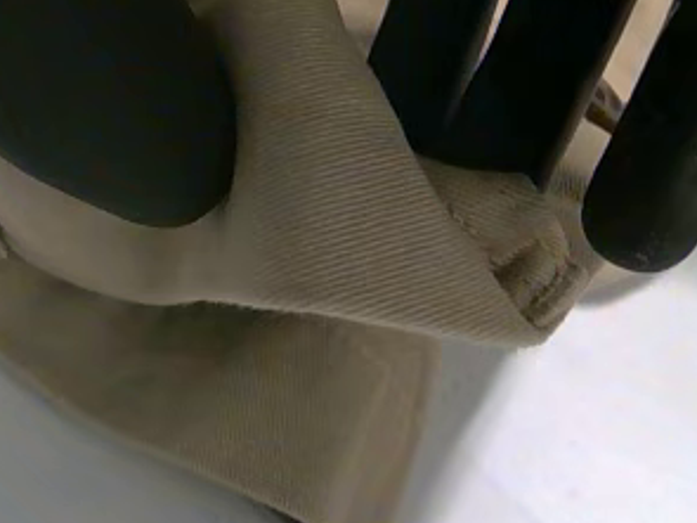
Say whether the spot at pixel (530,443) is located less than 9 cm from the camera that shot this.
No
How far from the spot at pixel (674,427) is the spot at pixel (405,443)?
10.3 cm
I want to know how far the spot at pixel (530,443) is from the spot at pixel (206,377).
8.8 cm
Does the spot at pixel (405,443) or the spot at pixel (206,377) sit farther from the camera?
The spot at pixel (405,443)
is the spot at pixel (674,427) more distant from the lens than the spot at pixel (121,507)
Yes
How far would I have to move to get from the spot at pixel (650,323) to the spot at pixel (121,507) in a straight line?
19.3 cm
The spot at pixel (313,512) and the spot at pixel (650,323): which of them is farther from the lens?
The spot at pixel (650,323)
